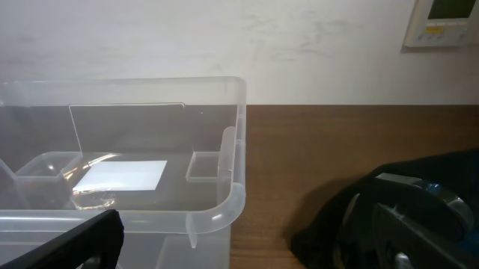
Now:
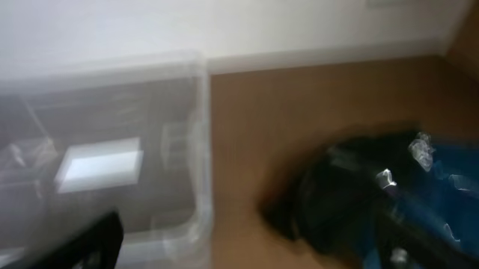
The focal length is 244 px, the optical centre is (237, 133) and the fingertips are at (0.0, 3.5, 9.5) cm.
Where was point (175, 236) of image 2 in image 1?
[198, 215]
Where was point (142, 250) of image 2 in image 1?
[162, 219]
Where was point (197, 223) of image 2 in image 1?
[225, 207]
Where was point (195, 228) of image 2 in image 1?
[222, 211]
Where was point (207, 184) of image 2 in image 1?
[241, 171]
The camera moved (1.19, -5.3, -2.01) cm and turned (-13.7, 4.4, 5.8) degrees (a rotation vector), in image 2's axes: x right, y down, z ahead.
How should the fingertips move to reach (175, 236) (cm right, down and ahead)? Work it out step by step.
In image 1: (198, 215)
Lens distortion: small
Without the rotation = (198, 215) rotated by (13.7, -4.4, -5.8) degrees = (186, 159)
Disparity in y = 159 − 236 = -77 px
Pixels from centre = 159 − 133 = 26 px
Depth = (focal length × move down − pixels from centre × move ahead) / disparity = (244 × (-5.3) − 26 × (-2.01)) / (-77) = (-1293.2 − (-52.26)) / (-77) = -1240.94 / (-77) = 16.1 cm
Right of the camera = (x − centre x) × depth / focal length = (175 − 237) × 16.1 / 244 = -4.1 cm
Down from the camera = (y − centre y) × depth / focal length = (236 − 133) × 16.1 / 244 = 6.8 cm
From the fingertips = (right, down, depth) − fingertips = (-4.1, 6.8, 16.1) − (0.0, 3.5, 9.5) = (-4.1, 3.3, 6.6) cm
Between the fingers? no
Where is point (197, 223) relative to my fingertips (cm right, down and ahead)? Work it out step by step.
In image 1: (225, 207)
Lens distortion: small
Without the rotation = (225, 207) rotated by (13.7, -4.4, -5.8) degrees = (211, 149)
Disparity in y = 149 − 223 = -74 px
Pixels from centre = 149 − 133 = 16 px
Depth = (focal length × move down − pixels from centre × move ahead) / disparity = (244 × (-5.3) − 16 × (-2.01)) / (-74) = (-1293.2 − (-32.16)) / (-74) = -1261.04 / (-74) = 17.0 cm
Right of the camera = (x − centre x) × depth / focal length = (197 − 237) × 17.0 / 244 = -2.8 cm
Down from the camera = (y − centre y) × depth / focal length = (223 − 133) × 17.0 / 244 = 6.3 cm
From the fingertips = (right, down, depth) − fingertips = (-2.8, 6.3, 17.0) − (0.0, 3.5, 9.5) = (-2.8, 2.8, 7.5) cm
Between the fingers? no
